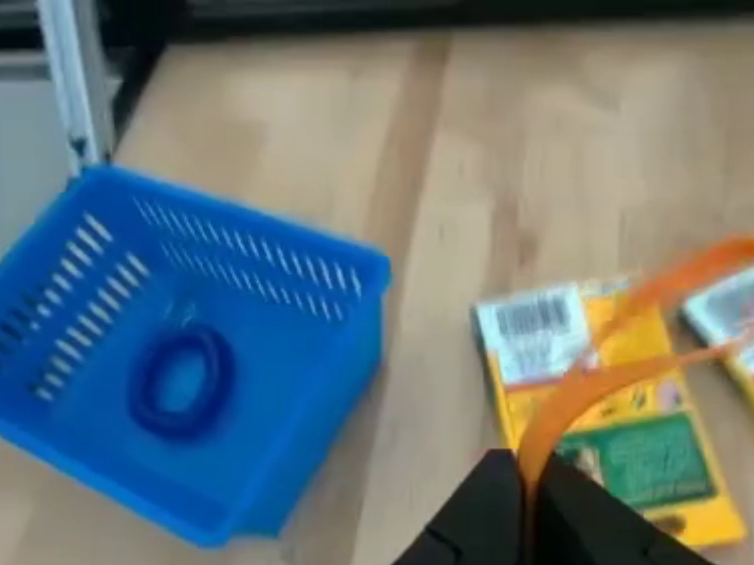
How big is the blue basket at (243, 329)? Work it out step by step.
Physical size ≈ 15.0 cm
Opposite edges: (15, 245), (340, 428)
Size in the image = sqrt((340 - 15)^2 + (428 - 245)^2) = 373 px
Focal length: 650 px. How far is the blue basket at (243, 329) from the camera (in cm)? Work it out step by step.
Distance from the camera = focal length * physical size / size in the image = 650 * 15.0 / 373 = 26.1 cm
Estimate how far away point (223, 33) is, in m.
0.393
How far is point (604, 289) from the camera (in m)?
0.264
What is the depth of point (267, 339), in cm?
28.3
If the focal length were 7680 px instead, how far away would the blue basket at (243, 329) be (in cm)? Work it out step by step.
Distance from the camera = focal length * physical size / size in the image = 7680 * 15.0 / 373 = 308.8 cm
